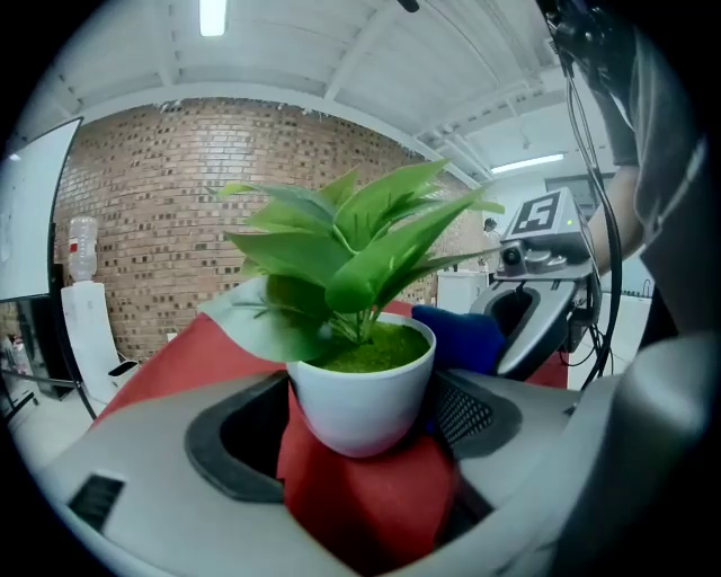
Input: What's the z-distance of the spot at (468, 138) from the camera? Say it as you would aloud.
Output: One hundred ninety-nine centimetres
Input: Which object, the spot at (318, 170) or the spot at (481, 144), has more distance to the camera?
Output: The spot at (481, 144)
Input: Say the depth of the spot at (448, 191). Say it as you would aloud.
Output: Two hundred sixty-seven centimetres
Input: Please tell me whether the spot at (215, 189) or the spot at (470, 157) is farther from the camera.
Output: The spot at (470, 157)
Input: If I'm looking through this camera, how far away is the spot at (400, 165)? Say it as you would aloud.
Output: Two hundred three centimetres
